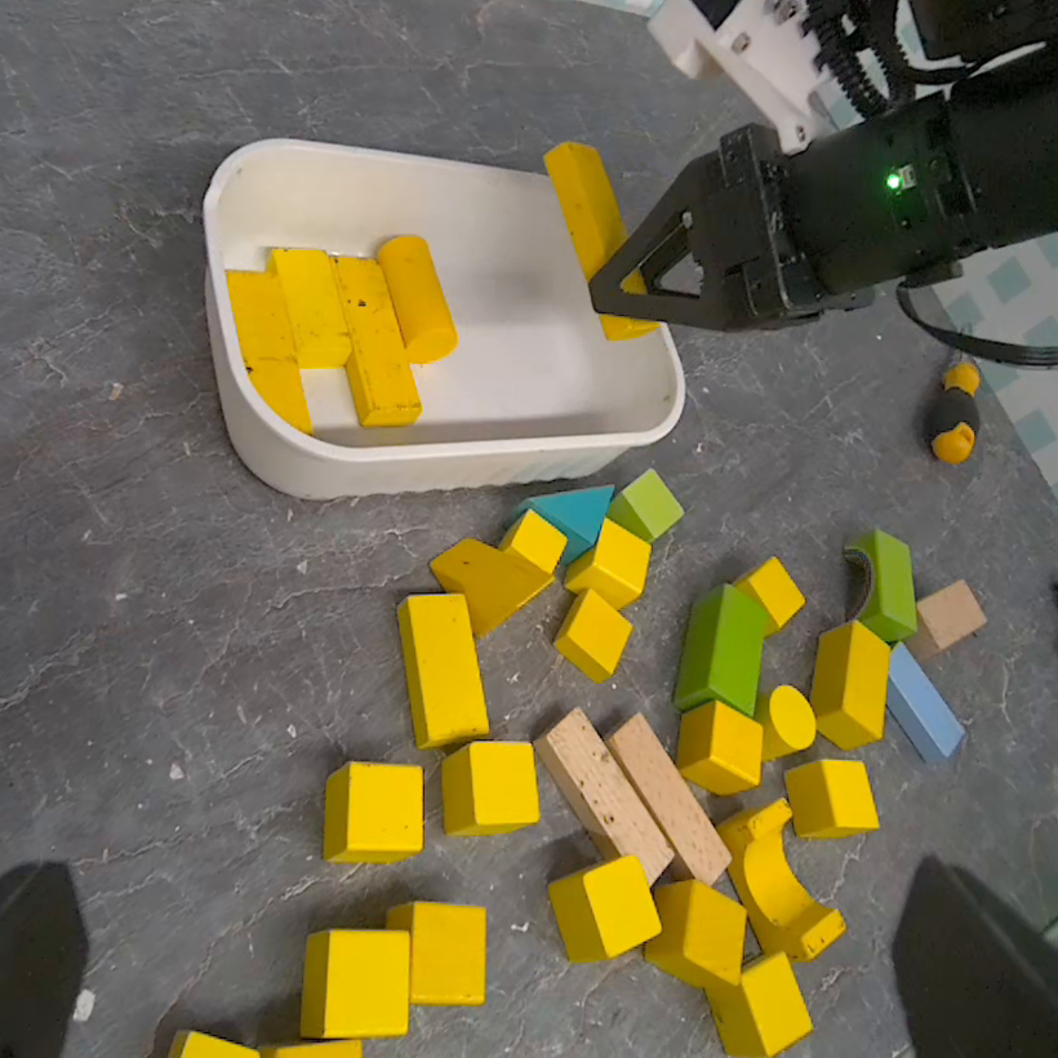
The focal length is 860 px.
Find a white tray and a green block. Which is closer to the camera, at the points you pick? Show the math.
White tray: pixel (542, 400), depth ~ 50.1 cm
Green block: pixel (723, 636), depth ~ 44.5 cm
Depths: 44.5 < 50.1
Closer to the camera: green block
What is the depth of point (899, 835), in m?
0.47
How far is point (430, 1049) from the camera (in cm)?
32.3
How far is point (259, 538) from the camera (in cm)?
38.6
